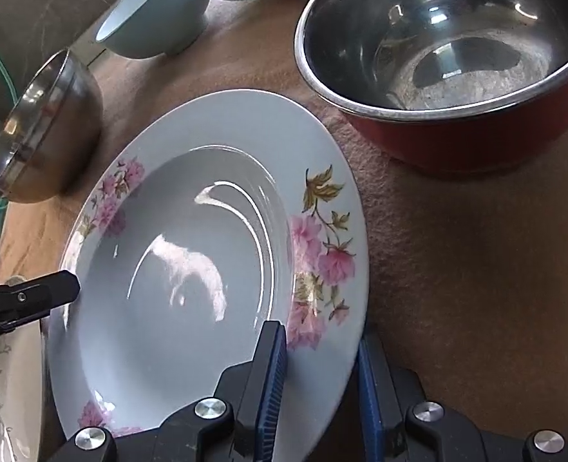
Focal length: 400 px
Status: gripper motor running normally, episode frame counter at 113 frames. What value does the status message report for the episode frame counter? 113 frames
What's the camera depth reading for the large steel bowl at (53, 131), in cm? 25.8 cm
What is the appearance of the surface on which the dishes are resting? The dishes are resting on a plain brown surface.
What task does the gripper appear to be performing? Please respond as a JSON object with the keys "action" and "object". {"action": "grasping or handling", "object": "floral-patterned plate"}
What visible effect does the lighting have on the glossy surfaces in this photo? Bright, shiny reflections
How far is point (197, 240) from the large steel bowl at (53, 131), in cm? 16.9 cm
